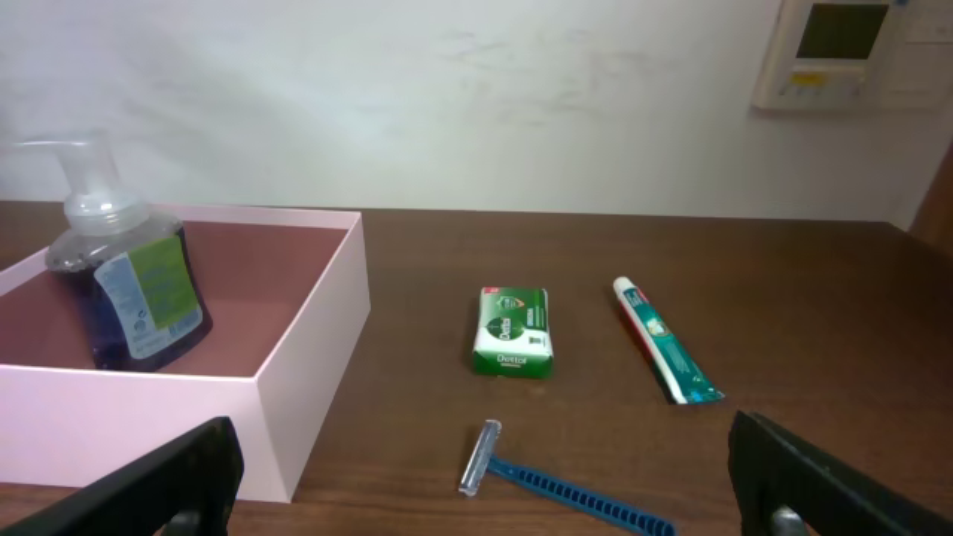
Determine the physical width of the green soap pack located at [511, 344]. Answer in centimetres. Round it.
Roughly 5 cm.
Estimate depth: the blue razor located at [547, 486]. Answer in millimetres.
Roughly 271 mm.
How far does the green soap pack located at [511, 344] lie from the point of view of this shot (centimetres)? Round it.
Roughly 35 cm.
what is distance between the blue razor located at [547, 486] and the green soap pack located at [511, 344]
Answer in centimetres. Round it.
Roughly 10 cm.
